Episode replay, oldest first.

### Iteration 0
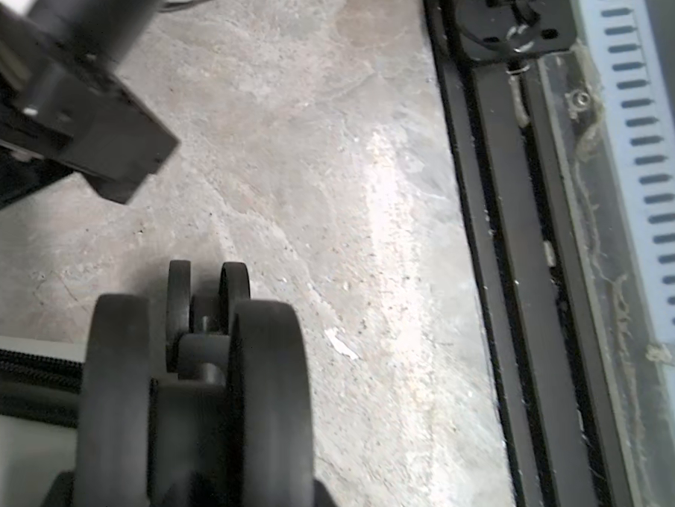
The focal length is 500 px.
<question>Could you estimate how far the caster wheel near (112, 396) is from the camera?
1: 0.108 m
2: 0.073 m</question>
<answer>2</answer>
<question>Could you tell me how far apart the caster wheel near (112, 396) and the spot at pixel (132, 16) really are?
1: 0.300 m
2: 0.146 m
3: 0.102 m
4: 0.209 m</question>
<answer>3</answer>
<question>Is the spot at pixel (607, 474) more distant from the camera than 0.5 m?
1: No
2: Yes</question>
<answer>1</answer>
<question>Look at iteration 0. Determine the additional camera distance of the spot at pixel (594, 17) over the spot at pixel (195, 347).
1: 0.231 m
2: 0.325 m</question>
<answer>1</answer>

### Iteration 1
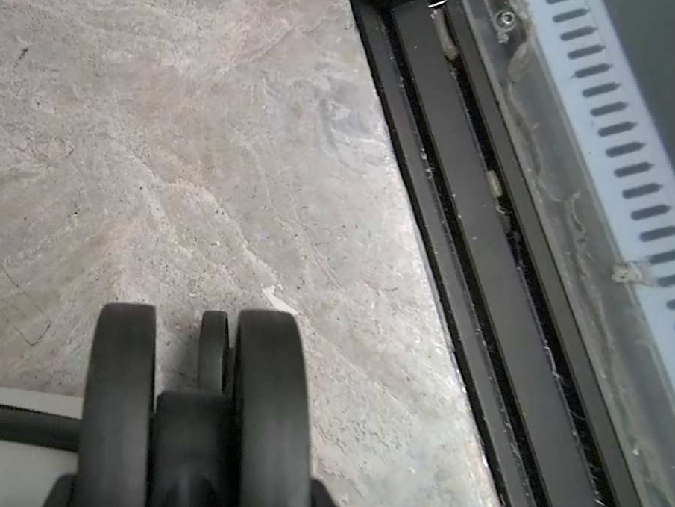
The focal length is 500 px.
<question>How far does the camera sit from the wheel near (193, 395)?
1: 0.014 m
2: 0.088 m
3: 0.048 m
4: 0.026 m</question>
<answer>2</answer>
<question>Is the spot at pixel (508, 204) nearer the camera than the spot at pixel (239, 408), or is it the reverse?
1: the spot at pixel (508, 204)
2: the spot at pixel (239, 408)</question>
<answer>2</answer>
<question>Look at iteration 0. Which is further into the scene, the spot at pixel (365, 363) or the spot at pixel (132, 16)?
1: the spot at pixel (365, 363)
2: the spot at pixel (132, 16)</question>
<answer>1</answer>
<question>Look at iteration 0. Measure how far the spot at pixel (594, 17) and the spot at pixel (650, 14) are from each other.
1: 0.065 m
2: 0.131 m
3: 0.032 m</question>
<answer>3</answer>
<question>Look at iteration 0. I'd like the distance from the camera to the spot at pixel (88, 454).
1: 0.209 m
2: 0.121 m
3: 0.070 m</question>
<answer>3</answer>
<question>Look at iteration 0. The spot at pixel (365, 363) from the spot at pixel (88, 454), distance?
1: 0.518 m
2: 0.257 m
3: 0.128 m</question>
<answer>2</answer>
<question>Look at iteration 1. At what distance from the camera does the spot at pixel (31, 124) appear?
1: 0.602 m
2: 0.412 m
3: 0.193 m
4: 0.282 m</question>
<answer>4</answer>
